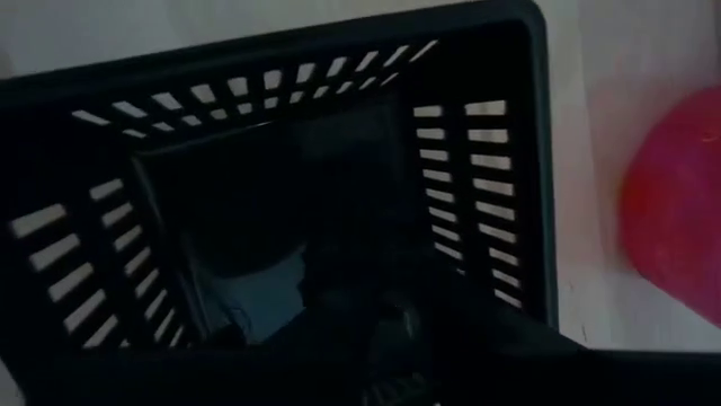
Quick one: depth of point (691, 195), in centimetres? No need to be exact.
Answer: Roughly 15 cm.
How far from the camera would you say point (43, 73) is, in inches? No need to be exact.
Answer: Roughly 2 in.
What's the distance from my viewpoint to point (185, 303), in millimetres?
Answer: Roughly 115 mm.
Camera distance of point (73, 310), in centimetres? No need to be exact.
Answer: Roughly 7 cm.
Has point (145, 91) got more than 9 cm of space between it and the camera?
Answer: No.
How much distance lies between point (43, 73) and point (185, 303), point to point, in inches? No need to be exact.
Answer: Roughly 3 in.
